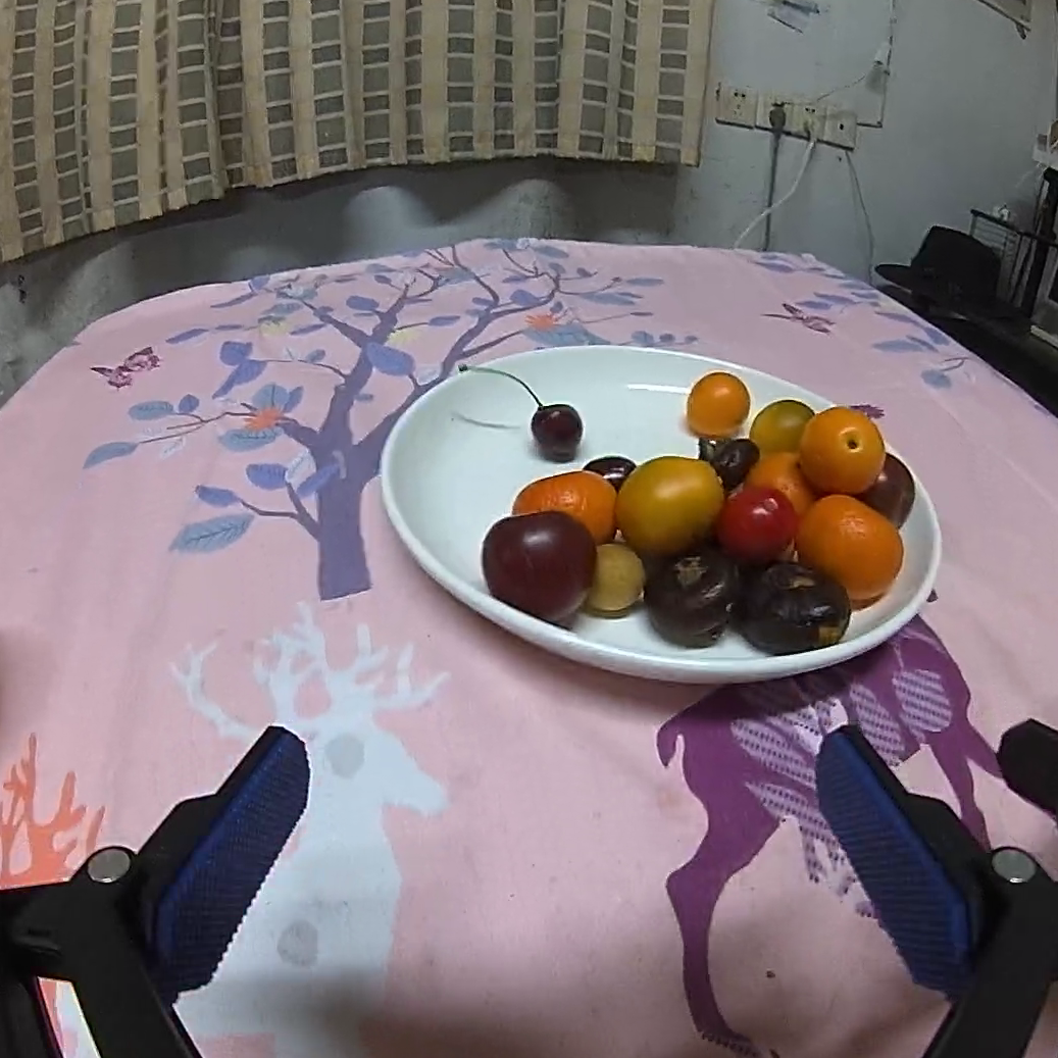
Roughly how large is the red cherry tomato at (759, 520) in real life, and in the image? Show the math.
Real size ≈ 2.8 cm
Endpoints: (743, 561), (772, 489)
Size in pixels = √((772 - 743)² + (561 - 489)²) = 78 px
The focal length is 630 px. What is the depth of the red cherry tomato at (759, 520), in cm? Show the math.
Distance from the camera = focal length × real size / size in pixels = 630 × 2.8 / 78 = 22.6 cm
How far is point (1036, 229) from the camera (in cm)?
106.7
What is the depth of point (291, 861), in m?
0.160
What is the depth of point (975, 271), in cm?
96.8
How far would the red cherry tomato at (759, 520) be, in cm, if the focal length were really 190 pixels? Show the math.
Distance from the camera = focal length × real size / size in pixels = 190 × 2.8 / 78 = 6.8 cm
